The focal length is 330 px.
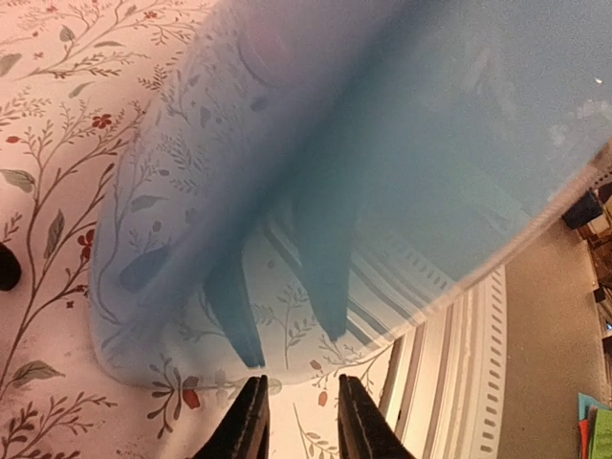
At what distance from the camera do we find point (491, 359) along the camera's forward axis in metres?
0.232

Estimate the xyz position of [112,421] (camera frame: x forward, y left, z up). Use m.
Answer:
(0.109, 0.084, -0.087)

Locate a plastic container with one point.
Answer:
(363, 162)

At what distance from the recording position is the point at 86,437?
0.099 m

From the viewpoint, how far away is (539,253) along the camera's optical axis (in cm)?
37.9

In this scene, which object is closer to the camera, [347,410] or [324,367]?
[347,410]

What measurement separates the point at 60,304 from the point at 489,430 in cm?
29.8

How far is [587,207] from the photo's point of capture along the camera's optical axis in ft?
1.598

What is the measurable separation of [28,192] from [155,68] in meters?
0.143

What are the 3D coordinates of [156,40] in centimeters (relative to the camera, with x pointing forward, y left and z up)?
(24.0, 13.1, 16.5)

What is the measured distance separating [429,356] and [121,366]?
192mm

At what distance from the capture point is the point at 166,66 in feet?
0.753

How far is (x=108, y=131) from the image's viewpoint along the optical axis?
0.584 ft

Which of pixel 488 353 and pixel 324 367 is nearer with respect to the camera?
pixel 324 367

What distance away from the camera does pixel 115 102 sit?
0.190 meters

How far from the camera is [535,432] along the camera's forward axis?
0.701ft

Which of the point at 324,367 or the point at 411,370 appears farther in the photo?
the point at 411,370

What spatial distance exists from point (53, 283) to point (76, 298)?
1.5 centimetres
